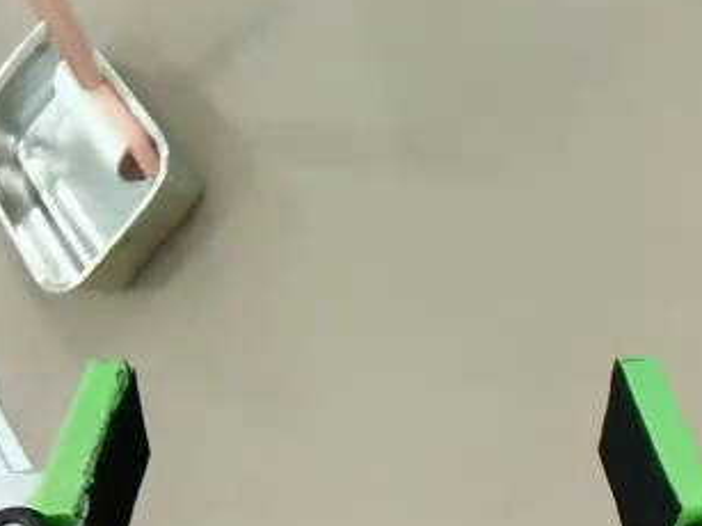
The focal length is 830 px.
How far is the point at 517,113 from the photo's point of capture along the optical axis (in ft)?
1.533

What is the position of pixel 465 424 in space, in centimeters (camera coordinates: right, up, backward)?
(6.2, -8.9, -45.0)

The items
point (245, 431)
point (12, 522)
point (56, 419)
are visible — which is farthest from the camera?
point (56, 419)

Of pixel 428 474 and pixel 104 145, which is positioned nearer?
pixel 428 474

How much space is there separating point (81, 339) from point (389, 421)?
0.234 metres

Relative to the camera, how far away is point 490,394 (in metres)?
0.447

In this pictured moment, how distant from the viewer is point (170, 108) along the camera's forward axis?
0.569 metres

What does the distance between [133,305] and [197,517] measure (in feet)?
0.488

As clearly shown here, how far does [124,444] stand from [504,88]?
1.283ft

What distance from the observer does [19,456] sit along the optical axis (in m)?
0.757

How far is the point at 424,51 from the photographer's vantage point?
0.497 meters

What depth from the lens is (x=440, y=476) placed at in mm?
450

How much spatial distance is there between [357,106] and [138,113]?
13.8cm

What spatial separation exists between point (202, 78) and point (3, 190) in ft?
0.550

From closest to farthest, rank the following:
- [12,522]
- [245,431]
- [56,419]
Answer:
[12,522], [245,431], [56,419]

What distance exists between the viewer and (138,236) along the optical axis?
50.7 cm

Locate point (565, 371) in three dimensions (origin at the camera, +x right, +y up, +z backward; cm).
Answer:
(11.4, -6.0, -43.3)

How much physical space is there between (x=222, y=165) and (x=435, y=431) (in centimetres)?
22.2

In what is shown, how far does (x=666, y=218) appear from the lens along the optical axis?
0.424 meters

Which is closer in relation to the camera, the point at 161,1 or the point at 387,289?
the point at 387,289

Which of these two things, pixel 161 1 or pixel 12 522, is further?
pixel 161 1

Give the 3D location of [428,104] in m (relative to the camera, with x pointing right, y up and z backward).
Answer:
(0.047, 0.095, -0.491)

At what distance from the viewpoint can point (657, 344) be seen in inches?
16.38
